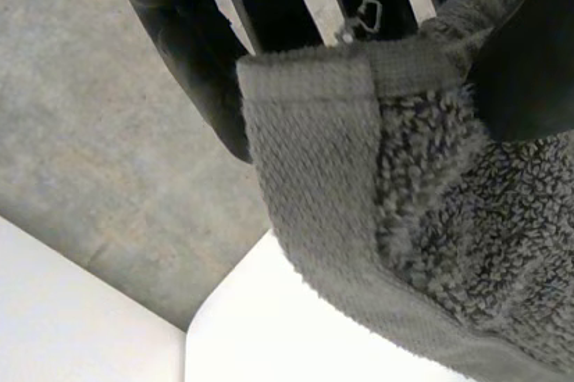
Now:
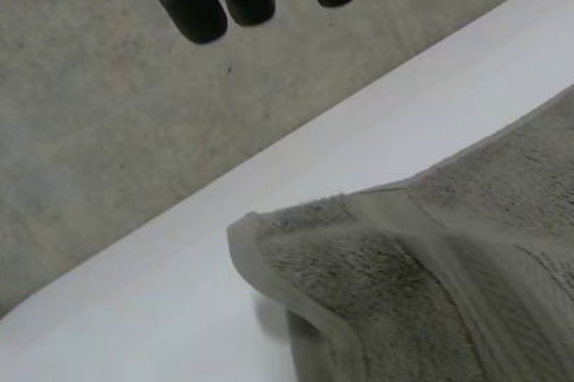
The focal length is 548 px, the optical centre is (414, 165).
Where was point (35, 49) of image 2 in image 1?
[154, 96]
